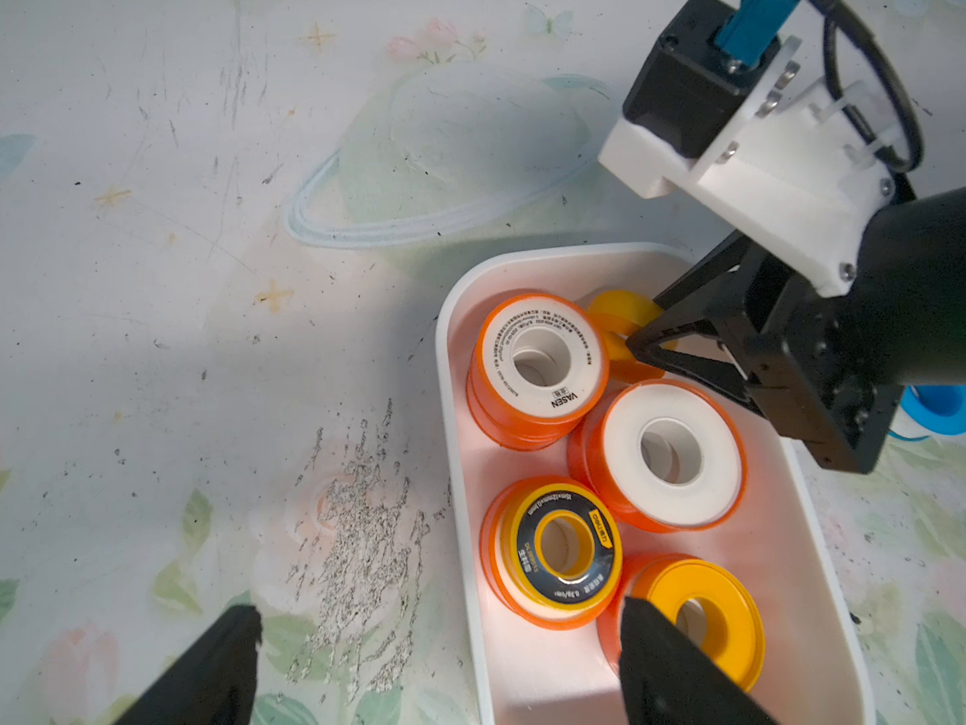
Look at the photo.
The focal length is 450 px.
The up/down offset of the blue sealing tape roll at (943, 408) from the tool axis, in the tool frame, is 2.6 inches down.
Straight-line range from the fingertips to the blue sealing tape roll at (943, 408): 14.5 inches.
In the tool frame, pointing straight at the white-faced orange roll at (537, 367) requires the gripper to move down.
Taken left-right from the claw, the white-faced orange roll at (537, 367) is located 2.2 inches to the right.
